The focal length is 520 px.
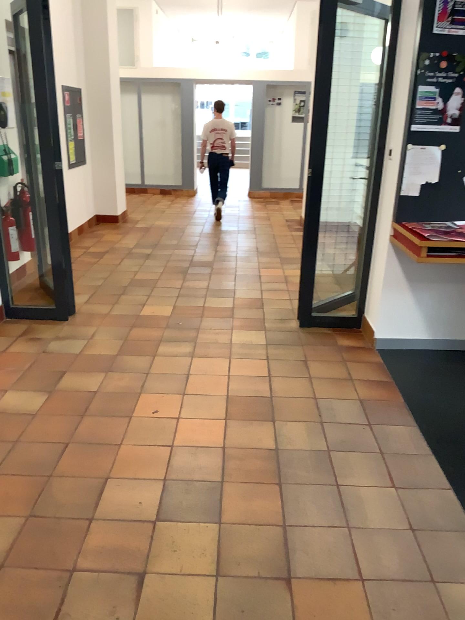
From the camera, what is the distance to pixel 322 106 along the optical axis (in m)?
3.51

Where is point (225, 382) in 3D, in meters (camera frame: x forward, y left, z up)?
(3.12, 0.04, -0.48)

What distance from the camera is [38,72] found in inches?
136

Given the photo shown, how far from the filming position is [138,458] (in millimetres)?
2406

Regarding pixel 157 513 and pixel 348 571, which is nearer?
pixel 348 571

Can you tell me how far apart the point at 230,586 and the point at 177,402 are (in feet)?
4.07

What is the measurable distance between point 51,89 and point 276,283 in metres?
2.53

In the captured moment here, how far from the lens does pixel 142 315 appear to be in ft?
13.6

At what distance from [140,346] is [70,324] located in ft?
2.28

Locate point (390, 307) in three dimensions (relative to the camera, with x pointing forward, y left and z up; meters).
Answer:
(3.56, -1.09, -0.03)

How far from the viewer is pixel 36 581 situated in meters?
1.76

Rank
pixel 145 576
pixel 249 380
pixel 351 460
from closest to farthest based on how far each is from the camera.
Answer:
pixel 145 576 < pixel 351 460 < pixel 249 380

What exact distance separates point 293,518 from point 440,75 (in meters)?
2.59

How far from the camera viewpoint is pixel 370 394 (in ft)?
9.91

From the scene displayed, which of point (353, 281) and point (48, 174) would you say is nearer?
point (48, 174)

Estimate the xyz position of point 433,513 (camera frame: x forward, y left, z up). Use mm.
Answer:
(2109, -824, -858)

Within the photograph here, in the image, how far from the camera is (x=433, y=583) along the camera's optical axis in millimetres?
1788

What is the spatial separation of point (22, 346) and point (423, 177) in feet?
9.39

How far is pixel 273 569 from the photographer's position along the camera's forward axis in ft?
6.00

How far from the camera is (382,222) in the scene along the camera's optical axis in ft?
11.1

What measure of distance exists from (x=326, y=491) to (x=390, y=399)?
0.94 metres

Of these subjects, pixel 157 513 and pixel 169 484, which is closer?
pixel 157 513

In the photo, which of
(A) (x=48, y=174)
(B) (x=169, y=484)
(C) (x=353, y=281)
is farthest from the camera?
(C) (x=353, y=281)
